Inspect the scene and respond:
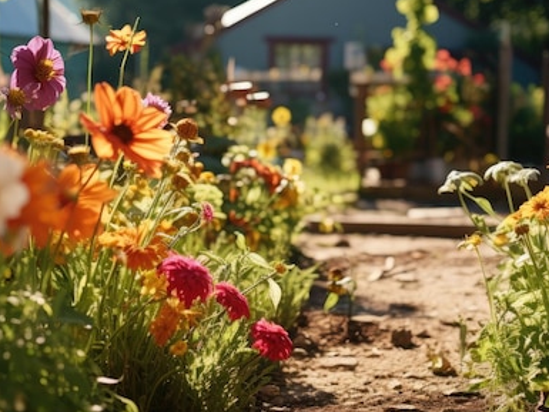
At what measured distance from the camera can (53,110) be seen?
249 inches

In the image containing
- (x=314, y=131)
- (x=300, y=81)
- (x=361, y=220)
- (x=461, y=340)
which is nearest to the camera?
(x=461, y=340)

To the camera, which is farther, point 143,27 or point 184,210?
point 143,27

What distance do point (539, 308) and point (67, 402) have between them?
1290 millimetres

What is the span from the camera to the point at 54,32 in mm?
20607

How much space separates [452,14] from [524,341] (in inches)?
760

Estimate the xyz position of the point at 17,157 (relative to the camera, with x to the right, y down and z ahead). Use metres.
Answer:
(-0.39, -0.07, 1.59)

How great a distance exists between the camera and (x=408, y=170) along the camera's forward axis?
1084 centimetres

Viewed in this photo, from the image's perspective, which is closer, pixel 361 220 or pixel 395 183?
pixel 361 220

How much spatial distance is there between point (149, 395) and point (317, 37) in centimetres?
1956

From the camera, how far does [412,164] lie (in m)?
10.9

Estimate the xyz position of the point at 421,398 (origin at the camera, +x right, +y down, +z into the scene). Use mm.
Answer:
(425, 558, 3101)

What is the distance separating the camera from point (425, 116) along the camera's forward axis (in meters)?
10.8

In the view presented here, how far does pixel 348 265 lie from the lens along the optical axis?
220 inches

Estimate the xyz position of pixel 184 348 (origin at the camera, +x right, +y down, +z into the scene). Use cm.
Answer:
(-20, 32, 239)

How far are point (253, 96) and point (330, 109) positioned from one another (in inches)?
628

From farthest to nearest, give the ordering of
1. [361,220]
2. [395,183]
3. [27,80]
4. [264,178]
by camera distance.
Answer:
1. [395,183]
2. [361,220]
3. [264,178]
4. [27,80]

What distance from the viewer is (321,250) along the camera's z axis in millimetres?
6187

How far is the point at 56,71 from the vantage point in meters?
2.54

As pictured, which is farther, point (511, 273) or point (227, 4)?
point (227, 4)

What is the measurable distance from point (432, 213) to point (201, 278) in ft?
19.3

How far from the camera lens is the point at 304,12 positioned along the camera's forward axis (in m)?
21.5

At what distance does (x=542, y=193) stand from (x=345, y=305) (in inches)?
77.3
